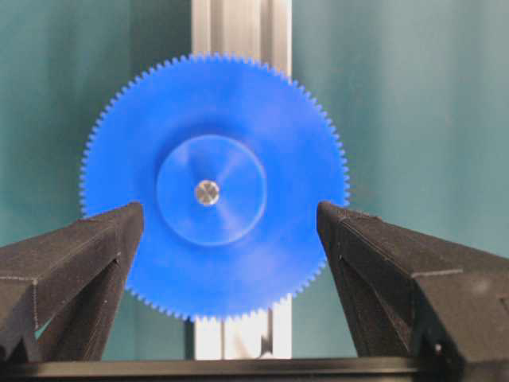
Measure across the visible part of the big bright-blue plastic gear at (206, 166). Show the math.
Physical span ~ 14.4 cm
Edges: (150, 69), (282, 297)
Span in pixels = sqrt((282 - 150)**2 + (297 - 69)**2) = 263 px
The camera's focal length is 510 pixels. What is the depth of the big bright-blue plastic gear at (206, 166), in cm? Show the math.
Depth = focal length * physical span / span in pixels = 510 * 14.4 / 263 = 27.9 cm
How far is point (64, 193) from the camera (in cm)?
32.9
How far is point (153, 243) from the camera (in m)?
0.277
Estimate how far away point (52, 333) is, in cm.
12.8
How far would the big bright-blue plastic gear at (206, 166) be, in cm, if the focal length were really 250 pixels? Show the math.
Depth = focal length * physical span / span in pixels = 250 * 14.4 / 263 = 13.7 cm
